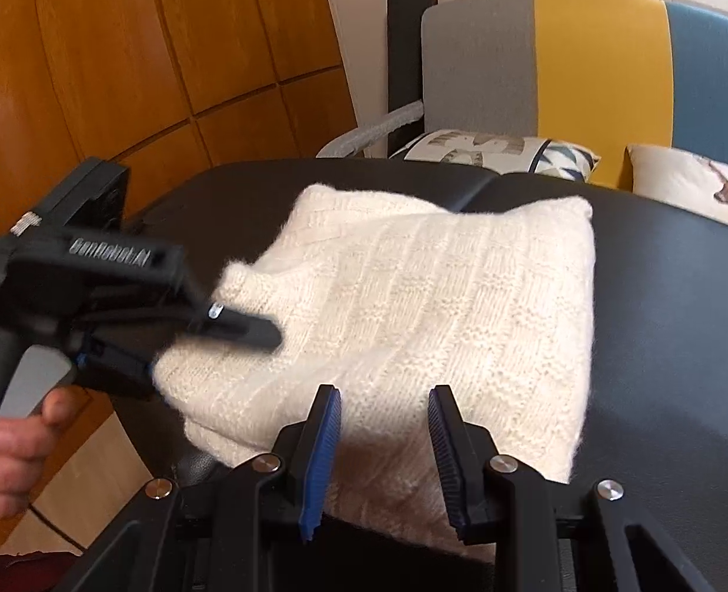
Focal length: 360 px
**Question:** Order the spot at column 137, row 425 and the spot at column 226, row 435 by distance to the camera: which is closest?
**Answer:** The spot at column 226, row 435.

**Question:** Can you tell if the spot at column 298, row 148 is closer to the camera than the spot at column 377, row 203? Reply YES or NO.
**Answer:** NO.

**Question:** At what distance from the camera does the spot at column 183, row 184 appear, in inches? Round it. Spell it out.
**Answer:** Thirty-six inches.

